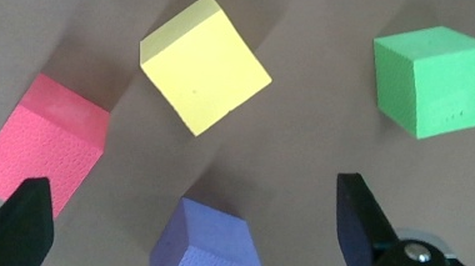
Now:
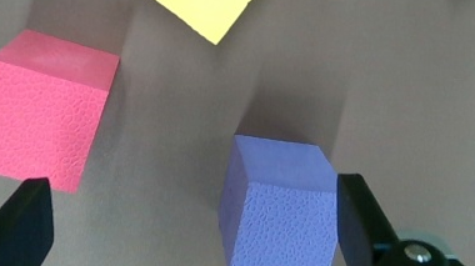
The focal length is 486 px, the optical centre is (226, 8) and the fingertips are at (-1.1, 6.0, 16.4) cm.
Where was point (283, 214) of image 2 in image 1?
out of view
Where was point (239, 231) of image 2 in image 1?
out of view
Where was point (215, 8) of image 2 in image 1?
[204, 109]
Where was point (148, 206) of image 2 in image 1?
[94, 239]
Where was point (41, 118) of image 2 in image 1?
[44, 159]
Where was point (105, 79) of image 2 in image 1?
[101, 137]
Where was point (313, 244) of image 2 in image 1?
out of view
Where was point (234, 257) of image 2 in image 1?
out of view
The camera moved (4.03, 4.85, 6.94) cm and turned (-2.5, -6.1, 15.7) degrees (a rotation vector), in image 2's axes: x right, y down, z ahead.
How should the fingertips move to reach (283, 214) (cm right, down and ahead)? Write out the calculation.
In image 1: out of view, so can't triangulate
Depth: about 27.0 cm
Right of the camera: about 3.2 cm
Down from the camera: about 11.6 cm
From the fingertips = (right, down, depth) - fingertips = (3.2, 11.6, 27.0) - (-1.1, 6.0, 16.4) = (4.3, 5.6, 10.6) cm
Would the fingertips close on that exact spot? no
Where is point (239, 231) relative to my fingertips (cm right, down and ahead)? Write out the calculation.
In image 1: out of view, so can't triangulate
Depth: about 26.9 cm
Right of the camera: about 0.7 cm
Down from the camera: about 12.5 cm
From the fingertips = (right, down, depth) - fingertips = (0.7, 12.5, 26.9) - (-1.1, 6.0, 16.4) = (1.8, 6.5, 10.5) cm
Would the fingertips close on that exact spot? no
